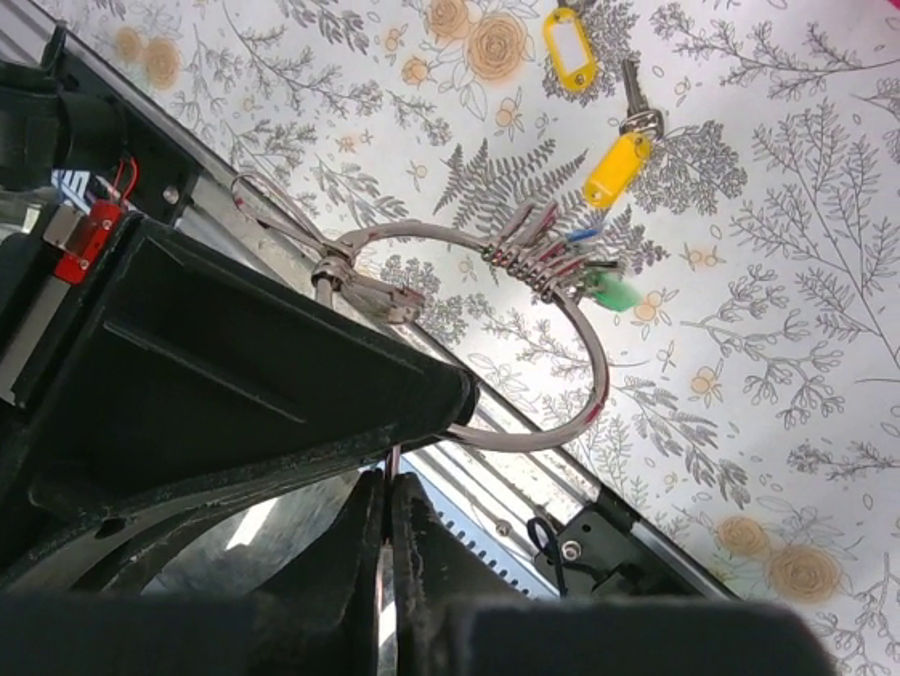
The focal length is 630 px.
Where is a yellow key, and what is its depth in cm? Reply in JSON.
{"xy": [573, 58], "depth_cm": 37.9}
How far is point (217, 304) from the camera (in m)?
0.145
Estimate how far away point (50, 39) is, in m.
0.556
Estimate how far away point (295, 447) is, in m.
0.138
